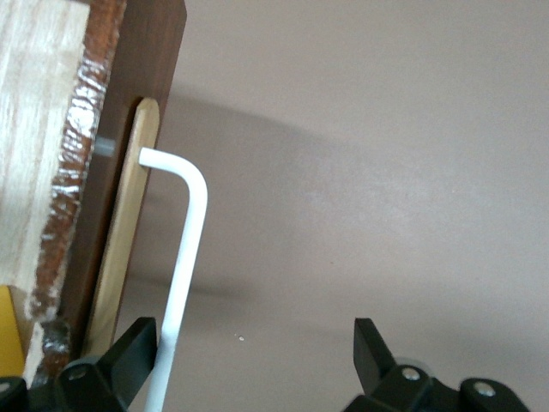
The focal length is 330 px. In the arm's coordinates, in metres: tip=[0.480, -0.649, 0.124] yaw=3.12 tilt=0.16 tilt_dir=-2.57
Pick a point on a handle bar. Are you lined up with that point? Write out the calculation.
Handle bar: at (184, 249)
Spot straight below the gripper: (246, 280)
Error right in the picture ≈ -0.030 m
Error up in the picture ≈ 0.046 m
Picture right, in the arm's axes = (cos(yaw), sin(yaw)) = (cos(3.12), sin(3.12)) = (-1.000, 0.022)
Picture up, in the arm's axes = (-sin(yaw), cos(yaw)) = (-0.022, -1.000)
Move = error right × picture right + error up × picture up = -0.030 × (-1.000, 0.022) + 0.046 × (-0.022, -1.000) = (0.029, -0.047) m
Goal = tip + move = (0.480, -0.649) + (0.029, -0.047) = (0.509, -0.696) m
Length of the move = √(0.029² + (-0.047)²) = 0.055 m
Lined up (within 0.02 m)? 0.055 ≥ 0.02, so no
